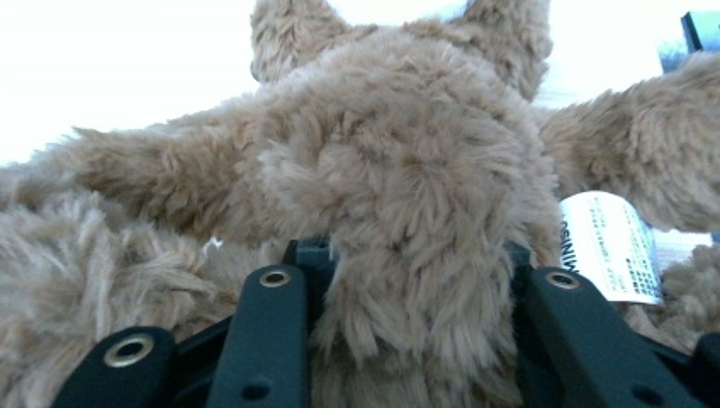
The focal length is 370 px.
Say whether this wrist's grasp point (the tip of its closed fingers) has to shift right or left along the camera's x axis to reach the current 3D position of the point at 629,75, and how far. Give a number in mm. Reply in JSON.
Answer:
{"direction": "right", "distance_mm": 161}

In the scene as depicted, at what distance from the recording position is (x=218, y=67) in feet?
0.93

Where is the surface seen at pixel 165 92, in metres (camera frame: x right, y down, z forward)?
(-0.146, -0.084, 0.278)

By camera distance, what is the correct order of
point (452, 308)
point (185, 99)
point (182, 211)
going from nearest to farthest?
1. point (452, 308)
2. point (182, 211)
3. point (185, 99)

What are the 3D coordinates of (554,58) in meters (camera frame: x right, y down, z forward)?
(0.130, -0.096, 0.244)

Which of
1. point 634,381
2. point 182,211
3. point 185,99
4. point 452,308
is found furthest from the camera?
point 185,99

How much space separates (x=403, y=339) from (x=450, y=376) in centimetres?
1.3

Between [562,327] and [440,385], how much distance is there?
2.9cm

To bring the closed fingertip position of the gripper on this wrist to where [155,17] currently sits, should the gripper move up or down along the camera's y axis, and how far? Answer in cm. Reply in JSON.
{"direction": "up", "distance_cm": 17.1}

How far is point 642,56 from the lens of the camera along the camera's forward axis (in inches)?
9.30

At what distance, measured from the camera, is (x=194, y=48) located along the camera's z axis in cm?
29.7

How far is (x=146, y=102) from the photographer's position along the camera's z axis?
0.903 feet

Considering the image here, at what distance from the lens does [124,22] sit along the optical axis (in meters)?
0.33

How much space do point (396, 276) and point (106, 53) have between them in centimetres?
34.9

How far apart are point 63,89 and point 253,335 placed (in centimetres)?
34.2

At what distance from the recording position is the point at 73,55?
31.4 centimetres

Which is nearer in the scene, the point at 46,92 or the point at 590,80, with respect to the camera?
the point at 590,80

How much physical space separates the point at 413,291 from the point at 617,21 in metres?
0.28

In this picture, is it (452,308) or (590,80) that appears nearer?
(452,308)

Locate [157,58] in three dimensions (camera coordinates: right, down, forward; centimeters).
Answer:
(-16.4, -11.7, 29.7)

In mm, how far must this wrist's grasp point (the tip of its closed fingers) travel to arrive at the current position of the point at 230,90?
207

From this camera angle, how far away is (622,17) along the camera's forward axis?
254mm

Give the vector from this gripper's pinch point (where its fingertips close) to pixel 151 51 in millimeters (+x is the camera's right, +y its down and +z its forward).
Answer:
(-180, -132, 190)

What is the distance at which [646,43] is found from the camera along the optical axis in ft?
0.79

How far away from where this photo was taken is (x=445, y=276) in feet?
0.27

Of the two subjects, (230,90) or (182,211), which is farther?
(230,90)

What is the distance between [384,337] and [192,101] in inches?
9.87
